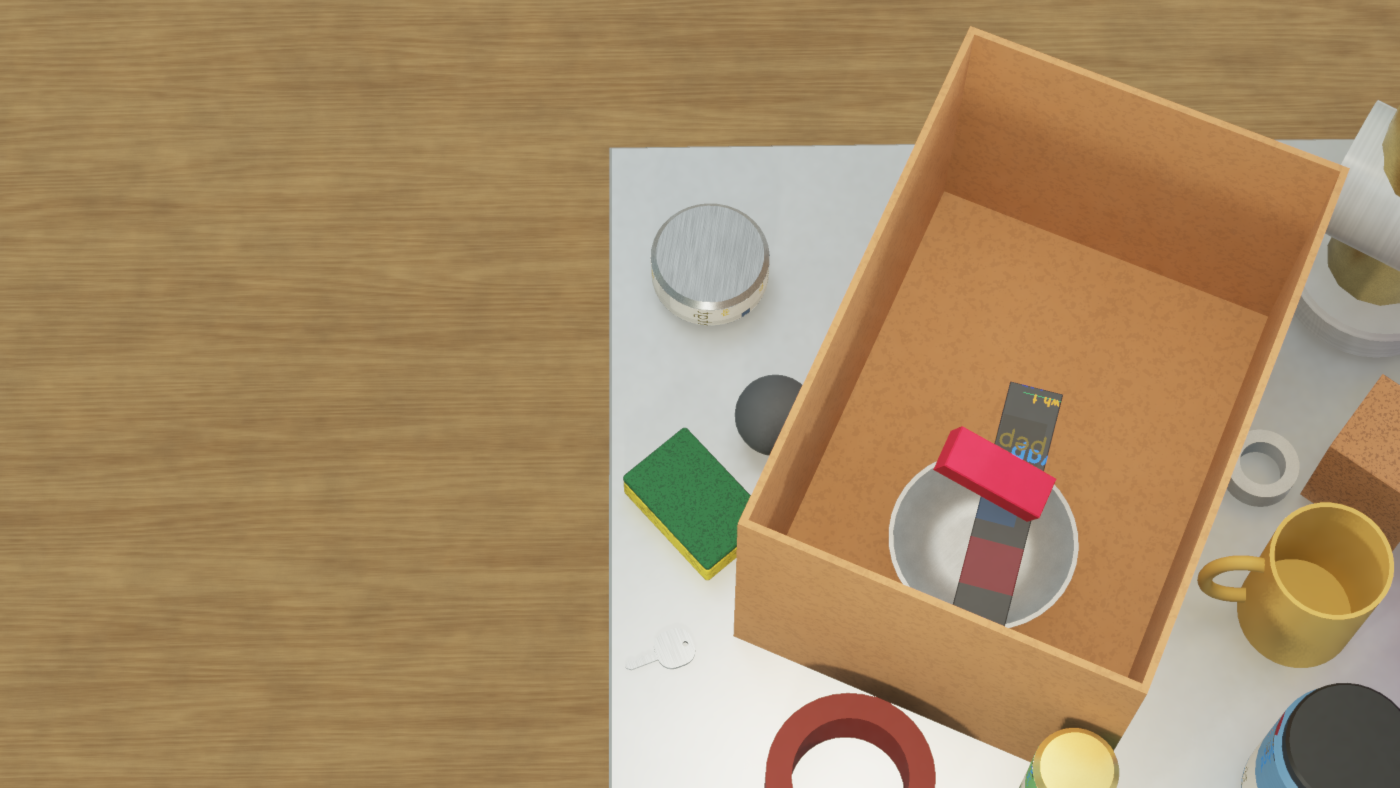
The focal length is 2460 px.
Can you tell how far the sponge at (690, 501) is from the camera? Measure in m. 1.68
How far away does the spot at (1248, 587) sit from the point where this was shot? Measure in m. 1.65
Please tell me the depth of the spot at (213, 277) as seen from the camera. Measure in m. 2.56
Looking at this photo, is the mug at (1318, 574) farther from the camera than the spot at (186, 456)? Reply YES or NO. NO.
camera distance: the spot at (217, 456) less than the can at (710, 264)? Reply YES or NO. NO.
